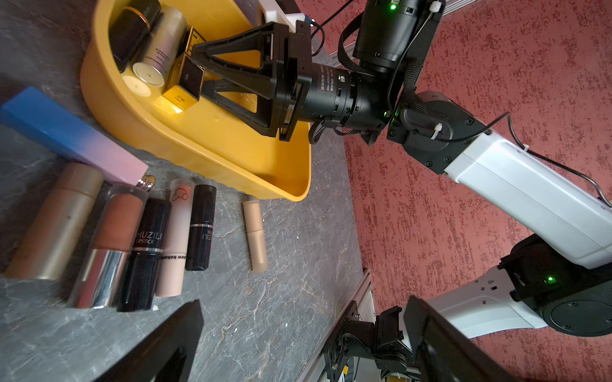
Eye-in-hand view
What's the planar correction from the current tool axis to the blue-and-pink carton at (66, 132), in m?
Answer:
0.144 m to the left, 0.058 m up
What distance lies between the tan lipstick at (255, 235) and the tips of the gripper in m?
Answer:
0.180 m
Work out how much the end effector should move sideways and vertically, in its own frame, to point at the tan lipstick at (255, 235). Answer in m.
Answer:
0.060 m to the left, 0.079 m down
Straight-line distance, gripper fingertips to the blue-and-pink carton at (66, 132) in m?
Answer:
0.169 m
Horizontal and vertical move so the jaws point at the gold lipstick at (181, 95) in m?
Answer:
0.115 m to the left, 0.071 m up
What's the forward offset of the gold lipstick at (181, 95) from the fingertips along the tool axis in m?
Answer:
0.155 m
